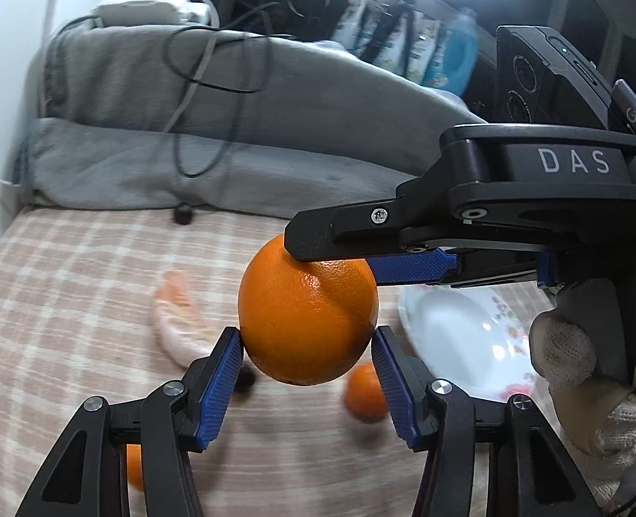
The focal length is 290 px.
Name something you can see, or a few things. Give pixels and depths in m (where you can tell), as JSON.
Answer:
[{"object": "big orange", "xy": [307, 316], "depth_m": 0.105}, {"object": "checked cloth", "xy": [56, 302]}]

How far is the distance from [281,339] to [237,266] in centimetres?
17.6

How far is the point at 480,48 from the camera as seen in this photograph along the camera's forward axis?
0.496 m

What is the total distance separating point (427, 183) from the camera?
2.63 inches

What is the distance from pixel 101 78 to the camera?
0.692 ft

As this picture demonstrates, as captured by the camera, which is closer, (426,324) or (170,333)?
(170,333)

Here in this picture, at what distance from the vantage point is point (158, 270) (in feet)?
0.765

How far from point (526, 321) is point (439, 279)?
0.347m

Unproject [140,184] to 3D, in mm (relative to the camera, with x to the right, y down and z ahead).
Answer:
(-197, -82, 269)

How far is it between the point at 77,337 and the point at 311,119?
0.333 m

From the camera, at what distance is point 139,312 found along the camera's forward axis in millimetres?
198

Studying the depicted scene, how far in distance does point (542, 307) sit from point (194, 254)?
22.07 inches

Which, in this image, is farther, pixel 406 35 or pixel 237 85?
pixel 406 35

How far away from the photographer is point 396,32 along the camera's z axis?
54.6 centimetres

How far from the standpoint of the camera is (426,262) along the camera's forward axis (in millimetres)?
144

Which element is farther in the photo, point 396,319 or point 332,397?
point 396,319

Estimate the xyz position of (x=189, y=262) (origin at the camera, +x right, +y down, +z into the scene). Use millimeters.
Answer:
(-121, 4, 251)

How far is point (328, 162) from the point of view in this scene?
0.340 metres
